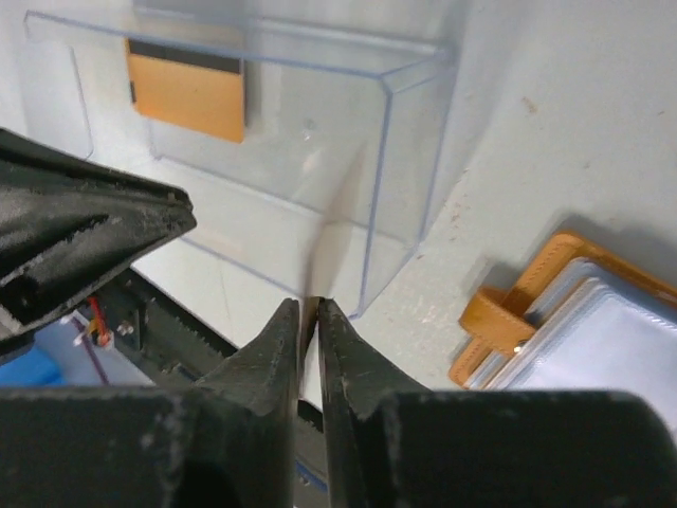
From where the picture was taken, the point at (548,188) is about 18.3 cm away.
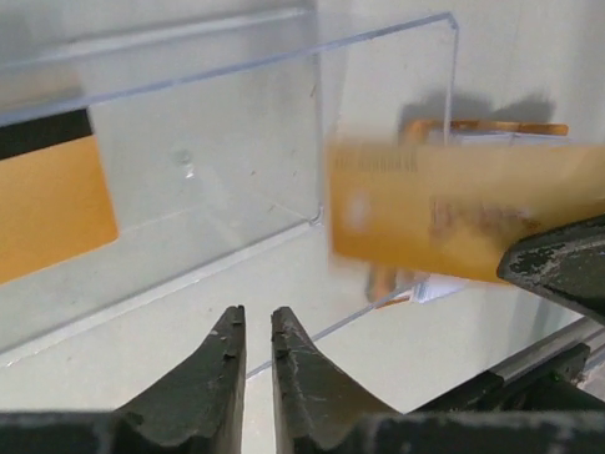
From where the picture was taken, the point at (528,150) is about 16.8 cm away.
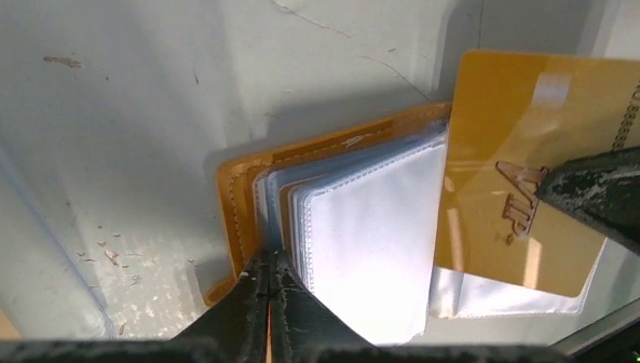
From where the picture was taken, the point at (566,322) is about 30.7 cm away.
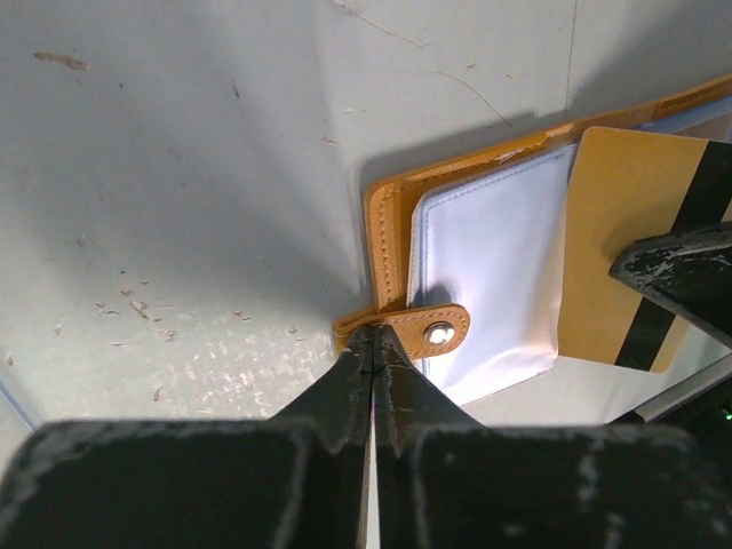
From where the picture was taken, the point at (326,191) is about 12.4 cm away.
